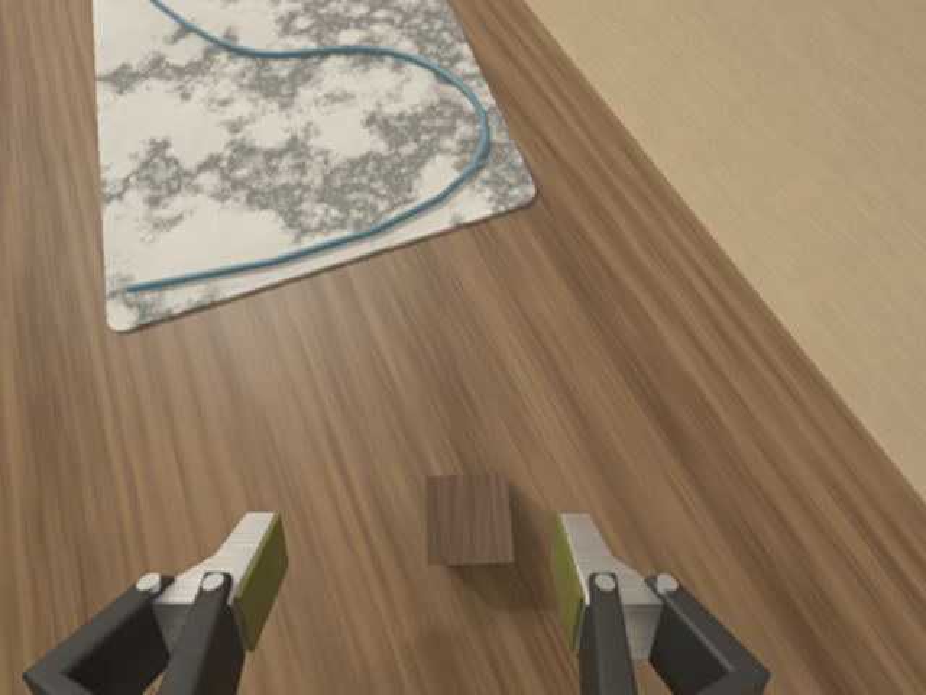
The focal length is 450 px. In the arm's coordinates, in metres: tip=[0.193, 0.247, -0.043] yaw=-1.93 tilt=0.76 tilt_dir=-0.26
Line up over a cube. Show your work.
Cube: at (468, 519)
Going straight down, the gripper lands at: (430, 535)
Gap right in the image ~ 0.014 m
Gap up in the image ~ 0.006 m
Image right, in the arm's axes = (cos(yaw), sin(yaw)) = (cos(-1.93), sin(-1.93)) = (-0.352, -0.936)
Image up, in the arm's axes = (-sin(yaw), cos(yaw)) = (0.936, -0.352)
Move = gap right * image right + gap up * image up = 0.014 * (-0.352, -0.936) + 0.006 * (0.936, -0.352) = (0.001, -0.015) m
Target = tip + move = (0.193, 0.247) + (0.001, -0.015) = (0.194, 0.232) m
Length of the move = sqrt(0.001**2 + (-0.015)**2) = 0.015 m
Lined up before moving (within 0.02 m)? 0.015 < 0.02, so yes
